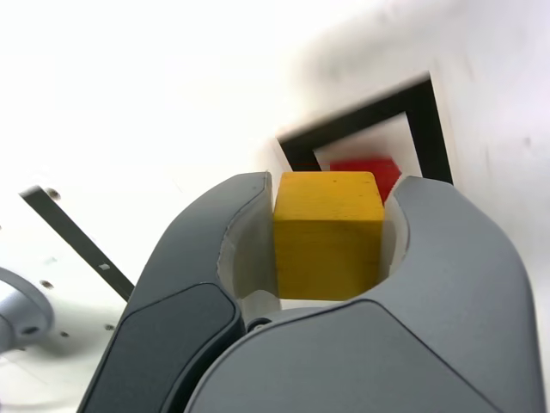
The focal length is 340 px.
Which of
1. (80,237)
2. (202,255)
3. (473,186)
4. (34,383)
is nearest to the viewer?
(202,255)

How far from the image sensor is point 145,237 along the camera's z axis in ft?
0.865

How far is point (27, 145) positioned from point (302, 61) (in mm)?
190

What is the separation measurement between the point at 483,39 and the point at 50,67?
25.0 cm

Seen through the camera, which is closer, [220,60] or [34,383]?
[220,60]

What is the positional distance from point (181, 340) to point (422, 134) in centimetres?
20.1

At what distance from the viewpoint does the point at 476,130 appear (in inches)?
8.31

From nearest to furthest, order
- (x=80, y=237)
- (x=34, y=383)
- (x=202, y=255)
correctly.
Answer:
(x=202, y=255)
(x=80, y=237)
(x=34, y=383)

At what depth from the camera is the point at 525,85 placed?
0.196 metres

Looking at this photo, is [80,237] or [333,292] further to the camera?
[80,237]

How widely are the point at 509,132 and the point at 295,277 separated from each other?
18.3cm

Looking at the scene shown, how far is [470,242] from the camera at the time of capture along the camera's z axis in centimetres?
7.3

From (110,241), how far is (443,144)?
255mm

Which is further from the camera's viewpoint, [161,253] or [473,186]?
[473,186]

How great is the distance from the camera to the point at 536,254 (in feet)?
0.861

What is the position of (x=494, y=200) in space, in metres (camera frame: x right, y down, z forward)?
(0.159, -0.004, 0.238)

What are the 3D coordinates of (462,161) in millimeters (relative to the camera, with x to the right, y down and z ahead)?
(127, -30, 223)

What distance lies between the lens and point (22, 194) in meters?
0.246

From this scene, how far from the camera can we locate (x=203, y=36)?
0.187 metres

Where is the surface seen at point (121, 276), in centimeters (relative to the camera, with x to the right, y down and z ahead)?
(-12.9, 6.0, 28.7)

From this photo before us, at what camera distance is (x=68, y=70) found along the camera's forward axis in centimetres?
19.9

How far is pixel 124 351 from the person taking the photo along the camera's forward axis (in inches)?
2.48

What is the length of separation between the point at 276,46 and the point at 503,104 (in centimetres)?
14.2
